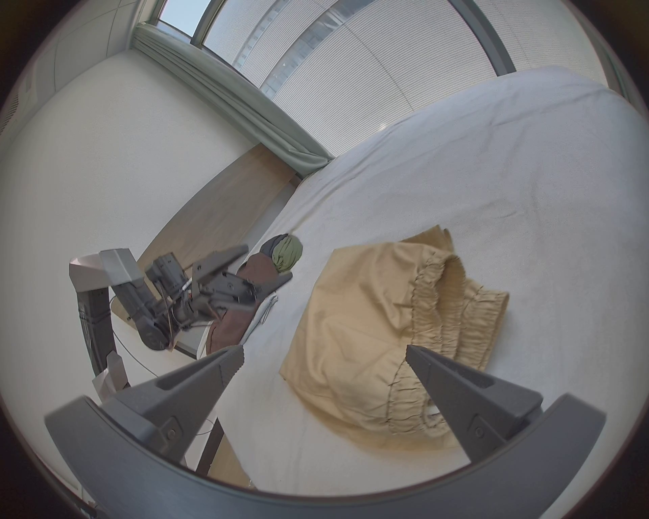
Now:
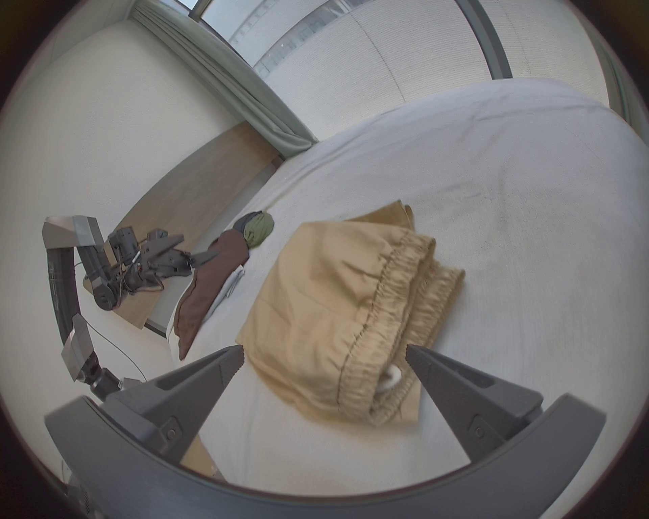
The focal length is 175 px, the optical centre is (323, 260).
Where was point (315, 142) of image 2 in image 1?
[331, 158]
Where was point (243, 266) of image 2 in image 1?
[276, 291]
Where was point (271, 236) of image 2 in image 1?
[302, 260]
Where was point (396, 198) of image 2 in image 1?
[432, 221]
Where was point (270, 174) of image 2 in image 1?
[290, 194]
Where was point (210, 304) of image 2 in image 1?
[244, 330]
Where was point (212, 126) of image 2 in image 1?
[229, 150]
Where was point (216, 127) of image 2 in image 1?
[233, 152]
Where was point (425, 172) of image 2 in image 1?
[456, 188]
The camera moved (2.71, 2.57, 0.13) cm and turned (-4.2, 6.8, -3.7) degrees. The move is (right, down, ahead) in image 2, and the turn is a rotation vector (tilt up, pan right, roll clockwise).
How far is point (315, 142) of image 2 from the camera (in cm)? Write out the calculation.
Same point in image 1: (331, 158)
Lens distortion: too large to triangulate
Depth: about 112.7 cm
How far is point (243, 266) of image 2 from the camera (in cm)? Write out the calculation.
Same point in image 1: (276, 291)
Lens distortion: small
Corrected for the turn = (276, 291) rotated by (4.2, -6.8, 3.7) degrees = (252, 275)
Parallax in x = 252 - 243 = 9 px, too small to triangulate
Depth: about 46.4 cm
